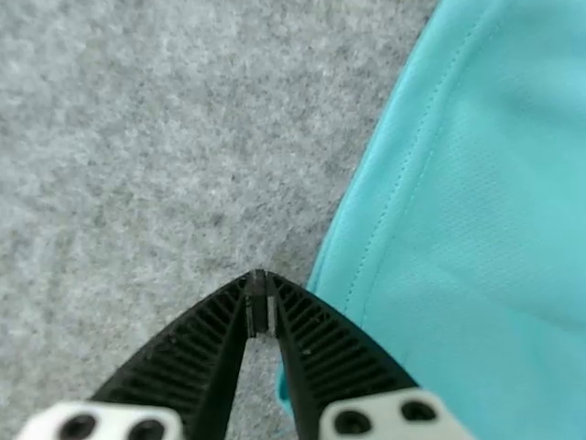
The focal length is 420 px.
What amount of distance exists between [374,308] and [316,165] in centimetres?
4.6

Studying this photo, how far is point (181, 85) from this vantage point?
11.9 cm

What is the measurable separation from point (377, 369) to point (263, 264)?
5.1 cm

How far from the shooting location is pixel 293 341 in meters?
0.095

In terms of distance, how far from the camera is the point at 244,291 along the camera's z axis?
0.116 meters

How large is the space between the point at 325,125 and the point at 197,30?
0.147 ft

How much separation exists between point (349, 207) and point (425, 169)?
2.5 cm

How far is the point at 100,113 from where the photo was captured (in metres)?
0.118

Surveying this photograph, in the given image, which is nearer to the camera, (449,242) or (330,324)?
(330,324)

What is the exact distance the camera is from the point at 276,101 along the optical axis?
122 millimetres

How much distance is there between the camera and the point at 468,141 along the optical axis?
0.394 ft

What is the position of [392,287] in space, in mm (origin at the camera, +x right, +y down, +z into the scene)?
(33, 22, 126)

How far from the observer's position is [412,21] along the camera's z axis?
0.122 metres

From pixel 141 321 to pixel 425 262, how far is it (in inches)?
3.45

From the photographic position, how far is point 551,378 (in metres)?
0.132

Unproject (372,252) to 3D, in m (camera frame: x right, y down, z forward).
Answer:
(0.026, 0.011, 0.121)

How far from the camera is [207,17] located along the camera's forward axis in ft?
0.385

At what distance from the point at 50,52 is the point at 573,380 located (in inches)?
7.31

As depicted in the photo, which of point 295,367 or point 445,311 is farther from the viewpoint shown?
point 445,311

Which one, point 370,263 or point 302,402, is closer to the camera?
point 302,402

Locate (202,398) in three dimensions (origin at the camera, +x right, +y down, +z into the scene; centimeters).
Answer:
(-1.5, 3.5, 8.0)
